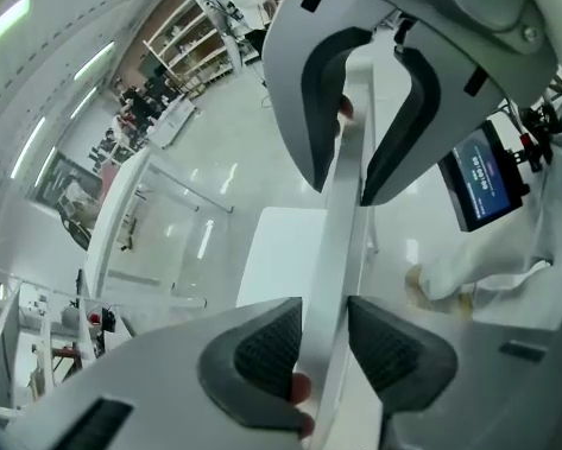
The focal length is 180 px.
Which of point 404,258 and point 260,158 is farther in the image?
point 260,158

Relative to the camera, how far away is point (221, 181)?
1.737 m

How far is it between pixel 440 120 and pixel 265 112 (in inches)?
86.61

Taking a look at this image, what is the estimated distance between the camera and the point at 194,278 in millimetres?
1484

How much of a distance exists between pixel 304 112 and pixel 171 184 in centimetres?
281.9

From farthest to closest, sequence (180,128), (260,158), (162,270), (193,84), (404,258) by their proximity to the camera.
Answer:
(193,84), (180,128), (162,270), (260,158), (404,258)

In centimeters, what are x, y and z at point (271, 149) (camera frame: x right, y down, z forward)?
(-10.3, -67.5, 153.6)

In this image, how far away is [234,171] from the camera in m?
1.682

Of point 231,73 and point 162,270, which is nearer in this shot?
point 162,270

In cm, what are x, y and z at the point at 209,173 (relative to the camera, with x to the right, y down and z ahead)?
(-78.7, -53.6, 190.6)

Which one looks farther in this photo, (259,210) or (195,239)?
(195,239)

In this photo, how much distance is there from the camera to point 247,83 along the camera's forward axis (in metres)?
2.558

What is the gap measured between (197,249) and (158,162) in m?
0.826

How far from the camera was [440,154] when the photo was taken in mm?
61

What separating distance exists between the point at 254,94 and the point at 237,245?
2.165 meters

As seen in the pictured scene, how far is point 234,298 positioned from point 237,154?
1.334 meters

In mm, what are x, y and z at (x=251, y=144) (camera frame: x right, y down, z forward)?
(-321, -799, 1719)

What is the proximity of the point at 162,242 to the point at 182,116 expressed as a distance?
2610 mm

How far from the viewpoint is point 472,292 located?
56.3 cm

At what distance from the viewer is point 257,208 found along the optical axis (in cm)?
136.1

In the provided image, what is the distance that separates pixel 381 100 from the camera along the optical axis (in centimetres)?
106.2

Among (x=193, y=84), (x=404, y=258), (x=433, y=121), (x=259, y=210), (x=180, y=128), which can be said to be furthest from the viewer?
(x=193, y=84)

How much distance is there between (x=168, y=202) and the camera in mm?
2236
